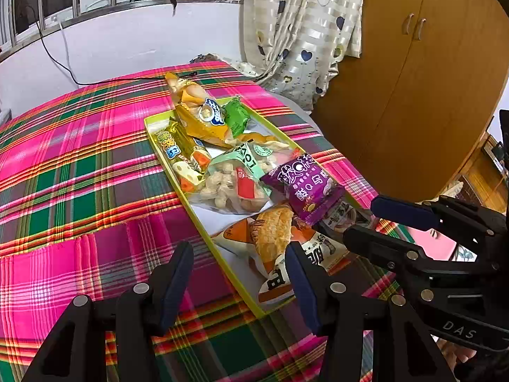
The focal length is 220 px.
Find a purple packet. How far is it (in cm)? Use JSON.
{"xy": [309, 189], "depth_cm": 18.4}
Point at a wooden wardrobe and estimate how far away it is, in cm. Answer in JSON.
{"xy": [407, 110], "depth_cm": 60.5}
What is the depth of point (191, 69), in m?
0.51
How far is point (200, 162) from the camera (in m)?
0.23
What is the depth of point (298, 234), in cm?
15.0
